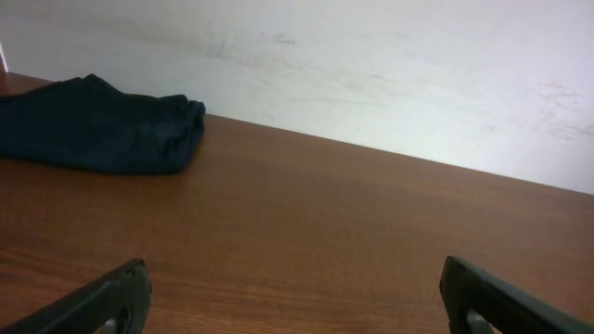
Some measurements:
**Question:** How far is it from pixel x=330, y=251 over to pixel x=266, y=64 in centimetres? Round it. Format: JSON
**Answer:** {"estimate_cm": 38}

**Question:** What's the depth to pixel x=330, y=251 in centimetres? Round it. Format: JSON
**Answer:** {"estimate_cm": 36}

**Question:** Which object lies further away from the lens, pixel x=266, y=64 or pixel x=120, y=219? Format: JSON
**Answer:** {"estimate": "pixel x=266, y=64"}

